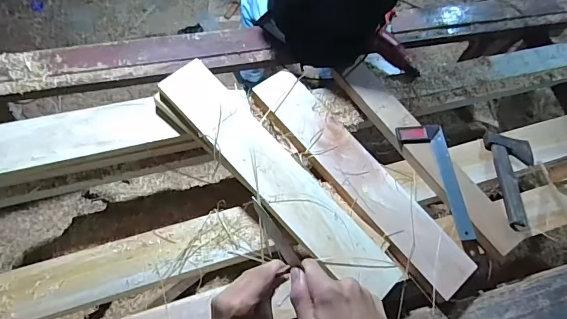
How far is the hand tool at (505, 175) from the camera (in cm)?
104.0
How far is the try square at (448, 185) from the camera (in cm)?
101.6
